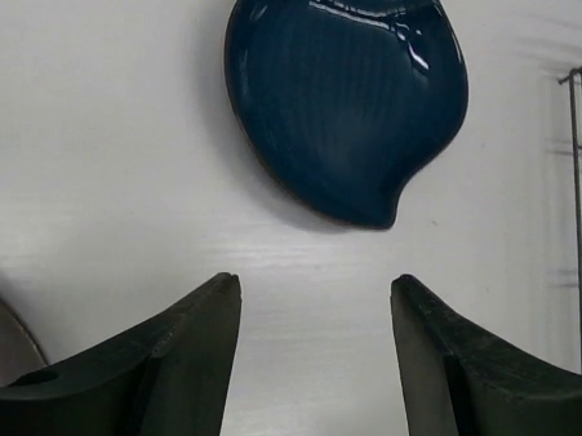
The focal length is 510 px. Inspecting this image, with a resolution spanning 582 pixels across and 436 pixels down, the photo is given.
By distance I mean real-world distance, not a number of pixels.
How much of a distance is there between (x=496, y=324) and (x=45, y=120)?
310mm

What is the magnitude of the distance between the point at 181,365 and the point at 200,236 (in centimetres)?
18.3

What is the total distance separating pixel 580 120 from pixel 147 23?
1.116 feet

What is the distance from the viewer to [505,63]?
1.234ft

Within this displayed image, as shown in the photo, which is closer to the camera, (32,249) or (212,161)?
(32,249)

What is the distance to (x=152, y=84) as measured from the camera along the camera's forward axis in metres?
0.28

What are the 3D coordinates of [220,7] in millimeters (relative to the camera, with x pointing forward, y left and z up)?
(297, 40, 122)

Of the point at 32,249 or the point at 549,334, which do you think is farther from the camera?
the point at 549,334

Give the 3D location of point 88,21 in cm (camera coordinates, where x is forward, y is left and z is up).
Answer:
(26.9, 10.4, 10.1)

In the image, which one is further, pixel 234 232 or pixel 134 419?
pixel 234 232

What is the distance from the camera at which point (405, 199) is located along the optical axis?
331 millimetres

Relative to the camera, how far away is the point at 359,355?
1.012ft

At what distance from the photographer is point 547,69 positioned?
39.3cm

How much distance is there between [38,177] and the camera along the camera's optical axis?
0.25 meters

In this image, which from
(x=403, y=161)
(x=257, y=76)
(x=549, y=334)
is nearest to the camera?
(x=257, y=76)

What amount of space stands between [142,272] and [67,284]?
0.04 metres

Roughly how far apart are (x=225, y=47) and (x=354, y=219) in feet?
0.38

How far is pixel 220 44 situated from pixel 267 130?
0.06 metres

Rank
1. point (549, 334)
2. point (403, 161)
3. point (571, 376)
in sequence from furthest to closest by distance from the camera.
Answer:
point (549, 334)
point (403, 161)
point (571, 376)

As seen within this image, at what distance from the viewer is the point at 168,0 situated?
0.938ft

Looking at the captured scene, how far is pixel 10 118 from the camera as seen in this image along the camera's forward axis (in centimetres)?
25.2

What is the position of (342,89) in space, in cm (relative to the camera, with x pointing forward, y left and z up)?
(30.7, -3.2, 7.8)

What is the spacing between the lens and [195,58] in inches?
11.36
